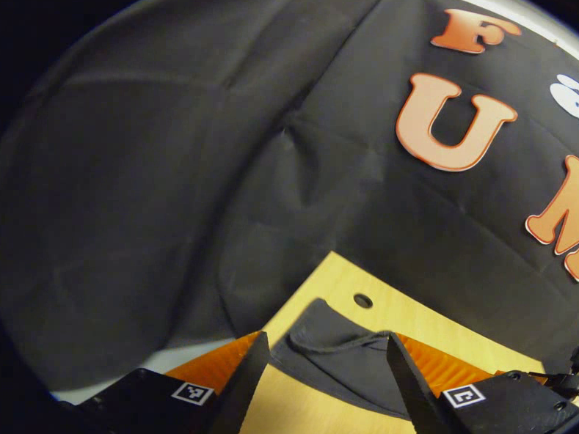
1. From the camera, how far is the surface at x=333, y=292 in inches? A rough figure will do. Answer in a sentence.
It's 23 in away.
2. For the surface at x=279, y=152 and the surface at x=507, y=147, whose distance to the camera is larger? Answer in a sentence.
The surface at x=279, y=152 lies farther out.
3. What's the length of the vector from the surface at x=490, y=245 to the surface at x=525, y=267 in inches? A rough figure will do. Tell me briefly.
About 6 in.
4. What's the 3D distance the surface at x=157, y=231 to the surface at x=439, y=84 in inches? A rough figure will do. Answer in a sentence.
My estimate is 38 in.
5. Which of the surface at x=525, y=267 and the surface at x=439, y=84 is at the greater distance from the camera? Tell me briefly.
Looks like the surface at x=439, y=84.
